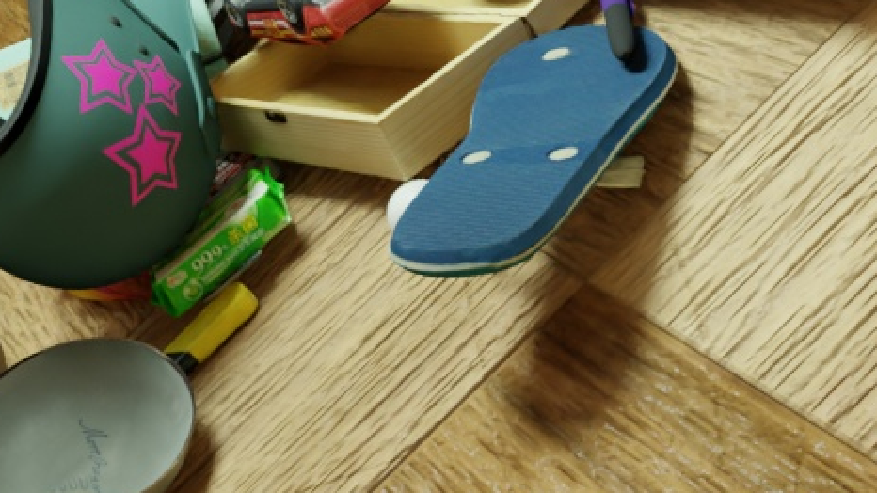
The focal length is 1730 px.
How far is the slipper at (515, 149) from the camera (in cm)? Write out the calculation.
Opposite edges: (644, 27), (436, 275)
Physical size across the view ≈ 17.4 cm
Size in pixels = sqrt((644 - 436)^2 + (275 - 27)^2) = 324 px
Distance from the camera = focal length * physical size / size in pixels = 1730 * 17.4 / 324 = 92.9 cm
